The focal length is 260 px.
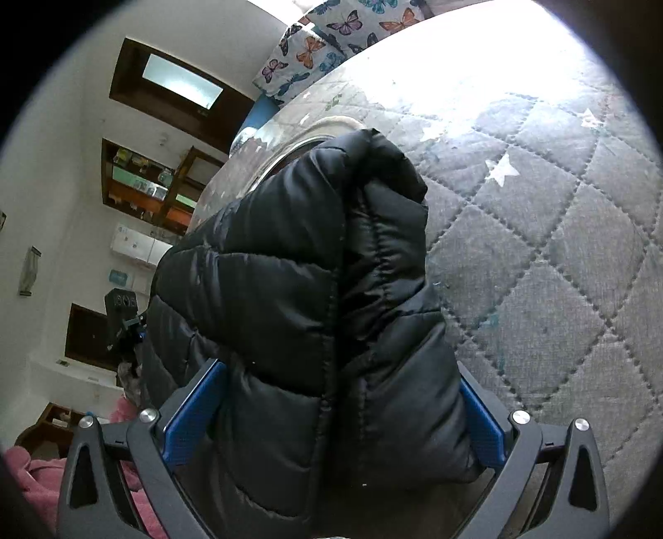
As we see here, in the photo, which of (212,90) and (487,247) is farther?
(212,90)

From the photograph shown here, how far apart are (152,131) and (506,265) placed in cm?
299.5

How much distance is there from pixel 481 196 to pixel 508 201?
0.016 m

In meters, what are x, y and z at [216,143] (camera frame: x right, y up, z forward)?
(-1.214, 1.455, 2.140)

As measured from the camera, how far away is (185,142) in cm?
200.3

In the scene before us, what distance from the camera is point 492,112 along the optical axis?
11.4 cm

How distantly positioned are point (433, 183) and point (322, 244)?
9.5 centimetres

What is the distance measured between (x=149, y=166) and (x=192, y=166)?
2.128 feet

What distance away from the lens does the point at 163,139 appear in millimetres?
1899

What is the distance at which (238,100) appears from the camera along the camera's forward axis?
1.707m

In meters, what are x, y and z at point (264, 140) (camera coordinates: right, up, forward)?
(-0.134, 0.281, 0.429)

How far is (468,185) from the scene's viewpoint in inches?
4.65

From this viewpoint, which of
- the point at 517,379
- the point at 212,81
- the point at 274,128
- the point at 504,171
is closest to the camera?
the point at 517,379

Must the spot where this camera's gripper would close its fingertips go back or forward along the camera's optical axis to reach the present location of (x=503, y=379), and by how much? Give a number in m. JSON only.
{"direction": "back", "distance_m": 0.048}

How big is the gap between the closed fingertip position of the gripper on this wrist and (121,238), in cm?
415.7

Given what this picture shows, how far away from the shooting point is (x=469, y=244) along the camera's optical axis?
4.33 inches

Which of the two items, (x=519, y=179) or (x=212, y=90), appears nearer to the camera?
(x=519, y=179)

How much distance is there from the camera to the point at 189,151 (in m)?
2.099

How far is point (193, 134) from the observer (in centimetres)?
191.8

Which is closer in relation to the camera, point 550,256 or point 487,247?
point 550,256

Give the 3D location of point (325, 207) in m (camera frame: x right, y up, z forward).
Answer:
(-0.003, 0.025, 0.081)

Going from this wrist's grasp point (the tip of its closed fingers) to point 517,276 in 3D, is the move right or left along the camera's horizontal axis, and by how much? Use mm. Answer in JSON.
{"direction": "right", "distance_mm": 78}

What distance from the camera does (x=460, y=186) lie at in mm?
122

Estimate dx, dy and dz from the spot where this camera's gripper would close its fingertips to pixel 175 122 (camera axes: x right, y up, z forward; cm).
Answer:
(-153.4, 160.6, 160.9)

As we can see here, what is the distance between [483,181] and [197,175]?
3259 mm

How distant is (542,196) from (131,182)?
382.1 cm

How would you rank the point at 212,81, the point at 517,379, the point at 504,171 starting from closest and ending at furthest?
the point at 517,379 < the point at 504,171 < the point at 212,81
